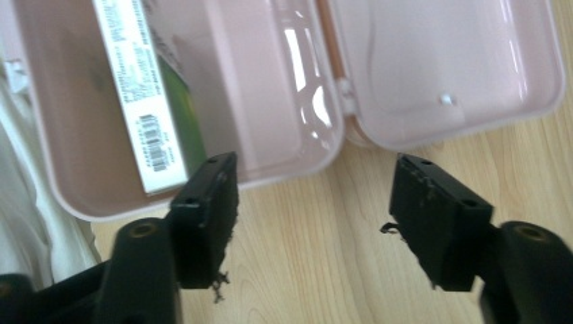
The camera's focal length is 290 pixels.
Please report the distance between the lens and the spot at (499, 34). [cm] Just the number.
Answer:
24.5
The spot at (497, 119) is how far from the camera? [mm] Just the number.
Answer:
215
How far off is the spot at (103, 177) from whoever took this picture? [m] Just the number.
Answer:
0.187
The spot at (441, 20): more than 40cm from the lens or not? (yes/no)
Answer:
No.
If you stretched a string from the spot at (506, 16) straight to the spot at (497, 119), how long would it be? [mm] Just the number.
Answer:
97
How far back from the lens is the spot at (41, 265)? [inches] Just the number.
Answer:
11.3
